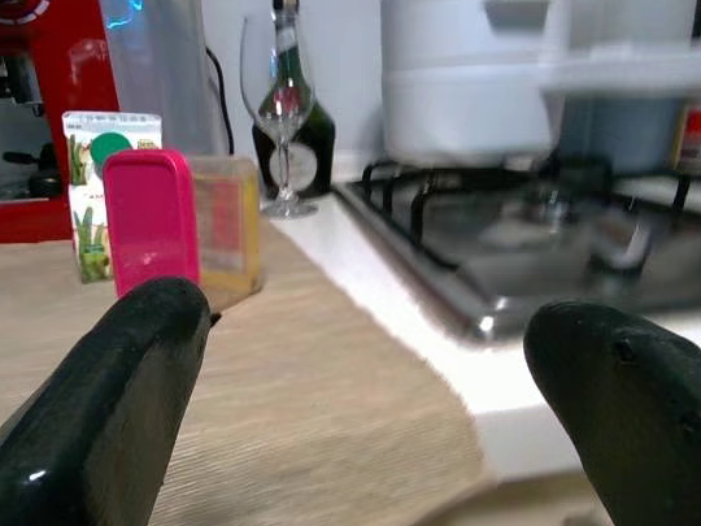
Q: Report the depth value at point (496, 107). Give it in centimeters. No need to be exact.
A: 50 cm
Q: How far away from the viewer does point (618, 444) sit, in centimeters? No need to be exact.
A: 8 cm
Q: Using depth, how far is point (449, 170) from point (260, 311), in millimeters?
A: 316 mm
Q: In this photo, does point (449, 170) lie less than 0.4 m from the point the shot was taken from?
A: nope
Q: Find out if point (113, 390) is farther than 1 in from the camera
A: yep
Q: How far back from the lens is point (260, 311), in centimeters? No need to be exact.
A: 30 cm
